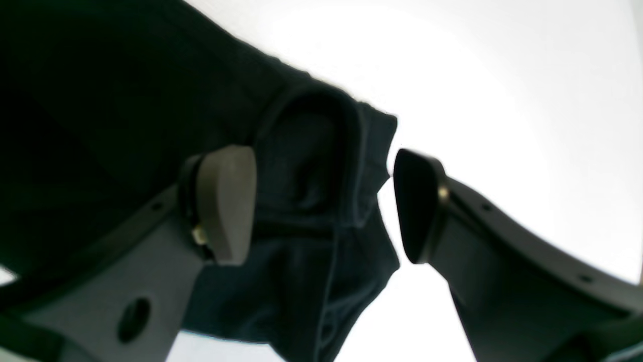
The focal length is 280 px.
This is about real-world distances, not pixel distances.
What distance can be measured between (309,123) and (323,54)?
0.192 ft

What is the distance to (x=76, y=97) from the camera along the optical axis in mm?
121

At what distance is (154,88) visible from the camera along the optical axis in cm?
12.8

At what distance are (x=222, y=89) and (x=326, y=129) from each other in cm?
5.5

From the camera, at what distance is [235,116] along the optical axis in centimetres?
13.5

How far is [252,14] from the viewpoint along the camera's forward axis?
0.164 metres

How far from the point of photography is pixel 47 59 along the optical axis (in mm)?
119

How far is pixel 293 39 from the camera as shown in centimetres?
16.9

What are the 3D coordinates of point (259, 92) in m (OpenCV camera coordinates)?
(-0.031, -0.044, 0.136)

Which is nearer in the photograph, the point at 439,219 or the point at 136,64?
the point at 439,219

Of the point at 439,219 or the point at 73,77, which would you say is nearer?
the point at 439,219

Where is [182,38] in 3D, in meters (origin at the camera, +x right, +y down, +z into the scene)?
(-0.067, -0.069, 0.132)

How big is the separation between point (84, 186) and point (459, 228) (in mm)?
149

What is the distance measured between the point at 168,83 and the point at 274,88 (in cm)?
4.9

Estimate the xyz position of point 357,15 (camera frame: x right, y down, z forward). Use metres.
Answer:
(0.024, -0.110, 0.182)

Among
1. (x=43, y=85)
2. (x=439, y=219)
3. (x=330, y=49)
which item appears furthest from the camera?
(x=330, y=49)

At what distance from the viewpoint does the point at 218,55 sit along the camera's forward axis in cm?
13.4

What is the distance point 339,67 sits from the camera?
0.175m

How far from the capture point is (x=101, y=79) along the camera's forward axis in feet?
0.408

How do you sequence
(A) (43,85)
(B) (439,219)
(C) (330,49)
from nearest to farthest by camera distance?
1. (B) (439,219)
2. (A) (43,85)
3. (C) (330,49)

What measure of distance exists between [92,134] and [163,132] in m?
0.029

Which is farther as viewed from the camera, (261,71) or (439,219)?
(261,71)

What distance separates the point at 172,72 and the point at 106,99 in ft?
0.103
